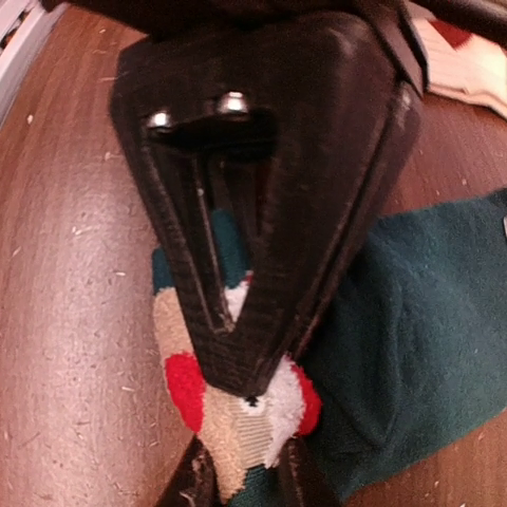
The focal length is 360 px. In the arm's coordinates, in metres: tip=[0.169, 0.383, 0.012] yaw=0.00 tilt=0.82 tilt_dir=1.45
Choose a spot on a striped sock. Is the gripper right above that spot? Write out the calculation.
Striped sock: pixel (252, 417)
Spot straight below the gripper: (246, 444)
Offset right in the image ≈ -0.002 m
Offset up in the image ≈ 0.009 m
Image right, in the arm's axes = (cos(yaw), sin(yaw)) = (cos(0.00), sin(0.00)) = (1.000, 0.000)
Image up, in the arm's axes = (-sin(yaw), cos(yaw)) = (0.000, 1.000)
Move = offset right * image right + offset up * image up = -0.002 * (1.000, 0.000) + 0.009 * (0.000, 1.000) = (-0.002, 0.009) m
Target = tip + move = (0.169, 0.383) + (-0.002, 0.009) = (0.167, 0.392) m
Distance to move = sqrt((-0.002)^2 + 0.009^2) = 0.009 m
Lined up (within 0.02 m)? 0.009 < 0.02, so yes
